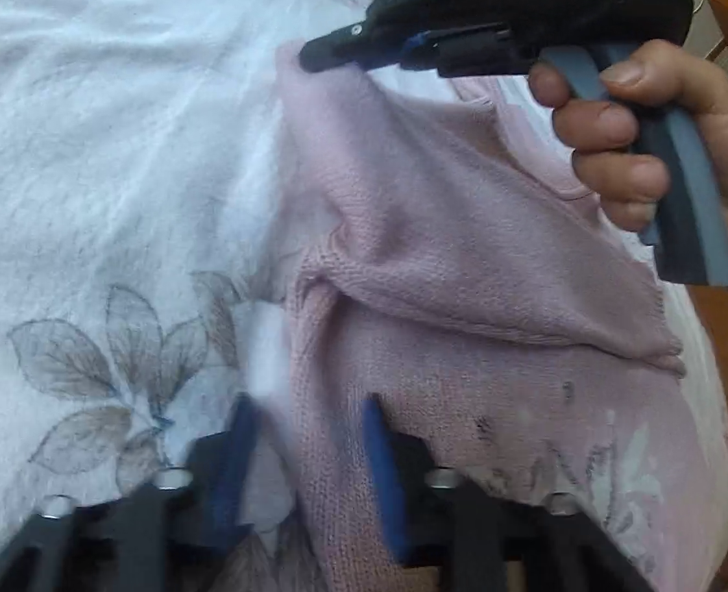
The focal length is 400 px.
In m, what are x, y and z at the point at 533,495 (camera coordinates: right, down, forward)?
(0.078, 0.086, 0.149)

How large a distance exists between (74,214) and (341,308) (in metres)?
0.096

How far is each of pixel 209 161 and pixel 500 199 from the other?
174 millimetres

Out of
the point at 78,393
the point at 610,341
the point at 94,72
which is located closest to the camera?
the point at 78,393

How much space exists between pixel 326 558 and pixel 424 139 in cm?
21.2

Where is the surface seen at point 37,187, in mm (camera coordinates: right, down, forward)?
(-104, -37, 94)

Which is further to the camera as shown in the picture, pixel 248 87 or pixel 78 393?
pixel 248 87

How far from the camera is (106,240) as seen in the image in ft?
0.342

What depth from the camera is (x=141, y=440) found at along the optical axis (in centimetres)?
8.5

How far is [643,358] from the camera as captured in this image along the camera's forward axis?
0.284 m

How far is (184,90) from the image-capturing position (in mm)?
157

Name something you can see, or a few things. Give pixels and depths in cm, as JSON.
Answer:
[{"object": "white flowered bedspread", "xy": [18, 152], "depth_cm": 9.1}, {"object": "pink knit sweater", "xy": [440, 263], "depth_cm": 15.6}]

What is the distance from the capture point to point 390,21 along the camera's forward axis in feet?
0.464

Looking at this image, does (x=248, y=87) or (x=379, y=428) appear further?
(x=248, y=87)

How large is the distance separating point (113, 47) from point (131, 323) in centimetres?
15.3

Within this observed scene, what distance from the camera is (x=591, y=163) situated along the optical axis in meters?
0.141

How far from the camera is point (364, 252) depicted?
14.0cm

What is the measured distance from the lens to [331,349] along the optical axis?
128 millimetres
